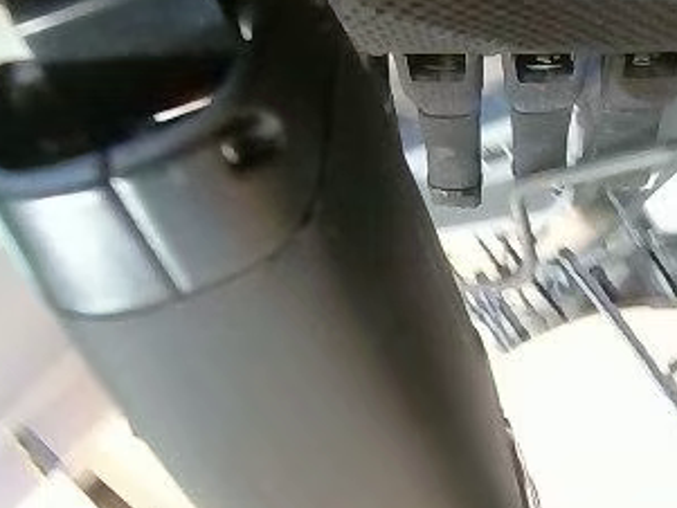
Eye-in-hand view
What's the z-distance of point (x=205, y=457) from the camera?
~6.9 centimetres.
What's the z-distance of point (x=320, y=21) from the camera?
~5.8 centimetres.
What's the z-distance of point (x=394, y=77) from the camera?
~13.3 centimetres.
What's the z-distance of point (x=662, y=73) from the camera?
~10.9 centimetres.
